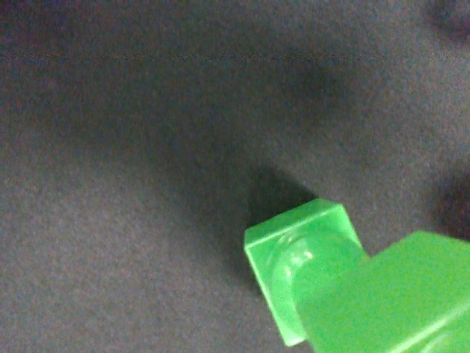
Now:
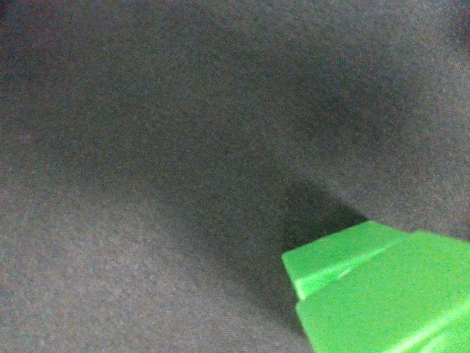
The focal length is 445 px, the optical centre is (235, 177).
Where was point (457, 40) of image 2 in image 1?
[428, 23]
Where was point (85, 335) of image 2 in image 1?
[94, 257]
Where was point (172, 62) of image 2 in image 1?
[182, 27]
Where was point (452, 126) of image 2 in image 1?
[418, 97]
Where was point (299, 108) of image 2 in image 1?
[289, 74]
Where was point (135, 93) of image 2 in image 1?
[149, 52]
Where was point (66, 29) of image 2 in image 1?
out of view
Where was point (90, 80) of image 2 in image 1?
[111, 39]
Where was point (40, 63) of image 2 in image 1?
[69, 22]
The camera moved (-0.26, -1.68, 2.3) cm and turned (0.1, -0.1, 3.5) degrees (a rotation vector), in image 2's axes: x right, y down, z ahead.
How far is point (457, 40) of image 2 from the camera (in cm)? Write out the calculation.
In image 1: (428, 23)
Lens distortion: small
Without the rotation = (428, 23) rotated by (-0.1, 0.1, -3.5) degrees = (419, 12)
Parallax in x = 419 - 457 = -38 px
Pixels from centre = 419 - 235 = 184 px
Depth = (focal length × move right - pixels from centre × move ahead) / parallax = (445 × (-0.26) - 184 × 2.3) / (-38) = (-115.7 - 423.2) / (-38) = -538.9 / (-38) = 14.2 cm
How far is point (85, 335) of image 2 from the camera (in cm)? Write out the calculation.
In image 1: (94, 257)
Lens distortion: small
Without the rotation = (94, 257) rotated by (-0.1, 0.1, -3.5) degrees = (100, 266)
Parallax in y = 266 - 335 = -69 px
Pixels from centre = 266 - 177 = 89 px
Depth = (focal length × move down - pixels from centre × move ahead) / parallax = (445 × (-1.68) - 89 × 2.3) / (-69) = (-747.6 - 204.7) / (-69) = -952.3 / (-69) = 13.8 cm
